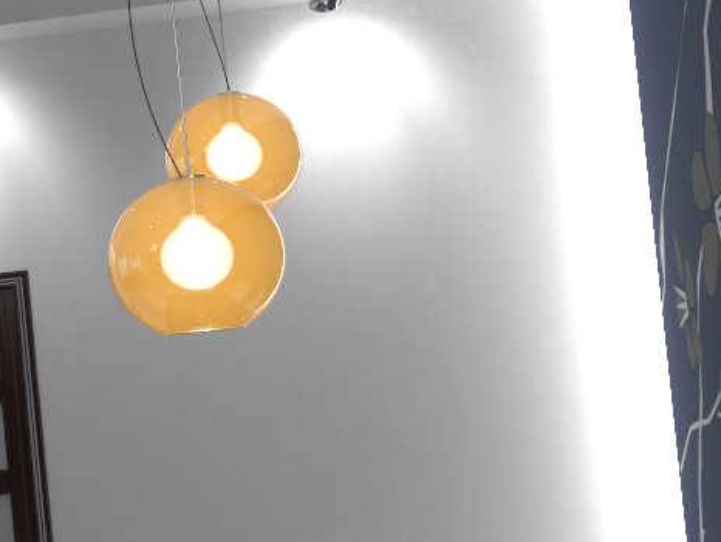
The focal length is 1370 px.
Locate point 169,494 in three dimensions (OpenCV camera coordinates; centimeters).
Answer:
(-93, 109, 658)

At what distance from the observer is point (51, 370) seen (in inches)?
262

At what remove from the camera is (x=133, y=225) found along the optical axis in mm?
2630

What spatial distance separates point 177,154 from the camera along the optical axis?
11.4 feet

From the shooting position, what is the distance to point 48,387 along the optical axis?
21.8ft

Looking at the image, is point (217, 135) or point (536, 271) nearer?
point (217, 135)

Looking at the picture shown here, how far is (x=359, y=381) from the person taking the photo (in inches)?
259

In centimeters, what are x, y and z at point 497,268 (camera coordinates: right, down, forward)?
(65, -1, 659)

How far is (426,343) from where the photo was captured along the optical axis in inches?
259

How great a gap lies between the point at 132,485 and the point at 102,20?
2.25 metres

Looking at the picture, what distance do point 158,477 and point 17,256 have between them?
130 cm

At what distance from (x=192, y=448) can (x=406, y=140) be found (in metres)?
1.81

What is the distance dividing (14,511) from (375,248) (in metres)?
2.19

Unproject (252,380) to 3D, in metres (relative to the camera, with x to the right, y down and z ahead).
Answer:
(-0.52, 0.53, 6.60)

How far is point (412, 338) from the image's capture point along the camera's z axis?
6.58 metres

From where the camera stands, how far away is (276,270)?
8.82 feet

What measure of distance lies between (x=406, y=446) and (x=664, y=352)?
4.21ft

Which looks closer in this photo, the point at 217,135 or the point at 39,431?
the point at 217,135

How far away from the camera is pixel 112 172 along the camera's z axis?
22.0ft

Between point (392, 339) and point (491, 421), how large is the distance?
2.00ft
